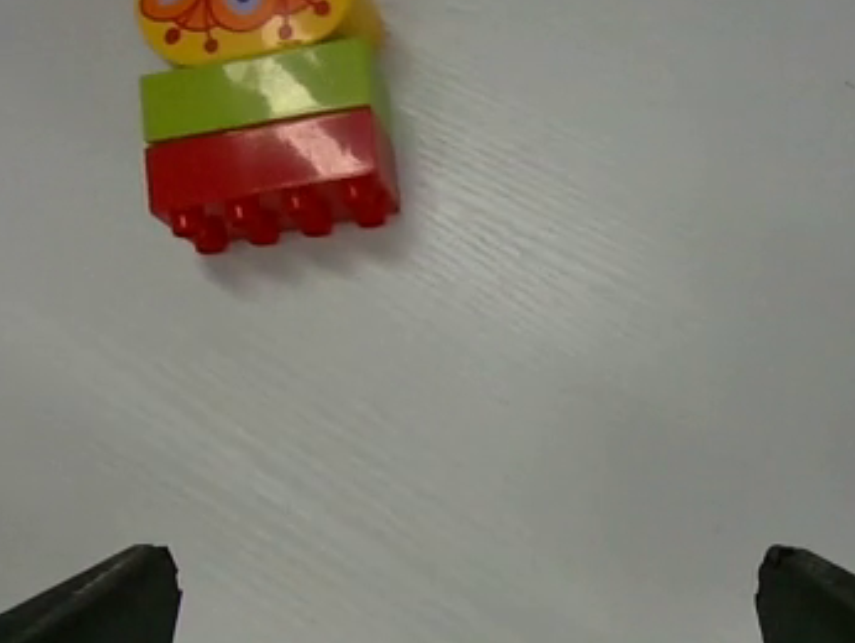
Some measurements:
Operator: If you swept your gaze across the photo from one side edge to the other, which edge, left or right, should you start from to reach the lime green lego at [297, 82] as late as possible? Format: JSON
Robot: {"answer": "right"}
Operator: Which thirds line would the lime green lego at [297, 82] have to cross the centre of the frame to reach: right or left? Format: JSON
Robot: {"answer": "right"}
